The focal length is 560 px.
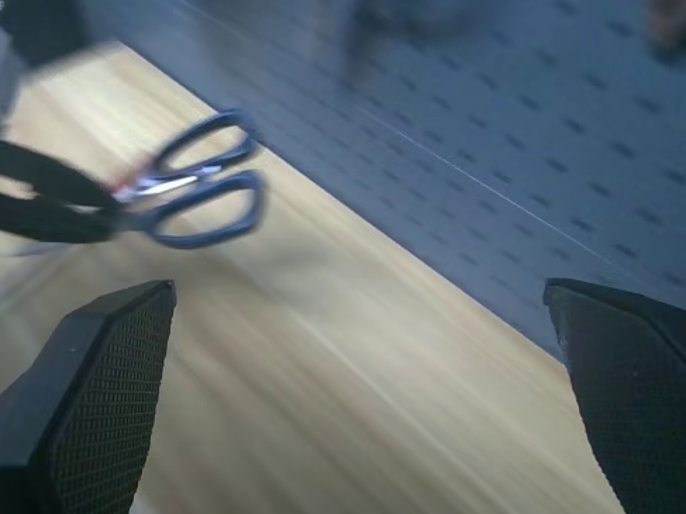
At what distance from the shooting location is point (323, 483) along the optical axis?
0.31 meters

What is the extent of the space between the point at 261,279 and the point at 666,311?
326mm

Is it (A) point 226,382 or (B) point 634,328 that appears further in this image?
(A) point 226,382

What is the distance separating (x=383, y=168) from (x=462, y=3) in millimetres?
137

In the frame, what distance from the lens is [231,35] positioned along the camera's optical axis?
0.43 m

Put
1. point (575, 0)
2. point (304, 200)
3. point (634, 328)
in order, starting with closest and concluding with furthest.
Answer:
point (634, 328) → point (575, 0) → point (304, 200)

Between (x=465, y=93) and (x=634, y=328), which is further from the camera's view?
(x=465, y=93)

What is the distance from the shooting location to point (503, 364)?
36.0cm

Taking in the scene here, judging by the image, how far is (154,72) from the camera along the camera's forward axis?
21.93 inches

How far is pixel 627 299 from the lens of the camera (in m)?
0.09

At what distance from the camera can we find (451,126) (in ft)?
1.08

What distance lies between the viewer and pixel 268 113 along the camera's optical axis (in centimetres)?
45.8

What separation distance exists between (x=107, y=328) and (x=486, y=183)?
0.29 meters

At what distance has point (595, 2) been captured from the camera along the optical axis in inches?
9.29

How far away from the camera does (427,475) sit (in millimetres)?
314

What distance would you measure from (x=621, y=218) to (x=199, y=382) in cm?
25.6

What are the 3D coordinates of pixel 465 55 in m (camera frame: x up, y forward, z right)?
(0.106, 0.294, 0.064)

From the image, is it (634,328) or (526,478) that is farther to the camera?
(526,478)

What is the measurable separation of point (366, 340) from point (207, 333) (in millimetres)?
105

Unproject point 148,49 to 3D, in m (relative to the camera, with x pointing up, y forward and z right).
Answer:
(0.217, 0.560, -0.204)

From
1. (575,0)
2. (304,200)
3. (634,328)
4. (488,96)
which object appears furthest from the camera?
(304,200)

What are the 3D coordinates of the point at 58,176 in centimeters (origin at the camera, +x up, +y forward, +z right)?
(4.3, 28.7, -15.4)

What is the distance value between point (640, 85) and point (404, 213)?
18.4 centimetres
